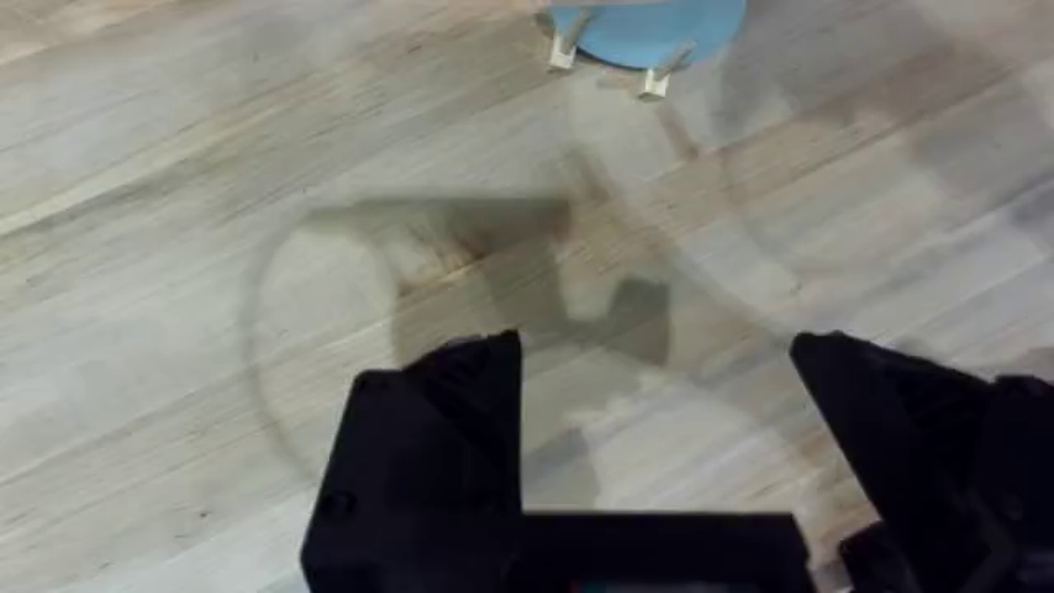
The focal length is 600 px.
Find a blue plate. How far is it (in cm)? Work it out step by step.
Location: (643, 25)
Endpoints: (580, 41), (739, 26)
Apparent size = √((739 − 580)² + (41 − 26)²) = 160 px
Actual size ≈ 10.0 cm
Distance = focal length × actual size / apparent size = 600 × 10.0 / 160 = 37.5 cm
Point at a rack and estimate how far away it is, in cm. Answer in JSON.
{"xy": [564, 55], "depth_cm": 40.1}
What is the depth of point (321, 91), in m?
0.40
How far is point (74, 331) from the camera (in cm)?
38.0
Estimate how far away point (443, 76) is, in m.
0.41
